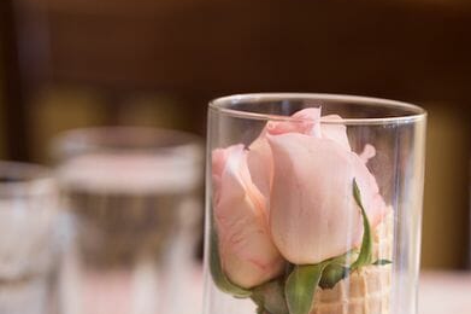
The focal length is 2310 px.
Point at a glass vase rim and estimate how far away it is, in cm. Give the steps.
Location: (302, 96)
Opposite edges: (208, 103), (425, 112)
Size in the image = sqrt((425 - 208)^2 + (112 - 103)^2) = 217 px
Actual size: about 8.3 cm
Depth = focal length * actual size / size in the image = 2310 * 8.3 / 217 = 88.4 cm
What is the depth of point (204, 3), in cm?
167.4
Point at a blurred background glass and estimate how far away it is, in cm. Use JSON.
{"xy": [124, 245], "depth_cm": 122.4}
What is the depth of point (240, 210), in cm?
85.1
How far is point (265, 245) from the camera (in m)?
0.85
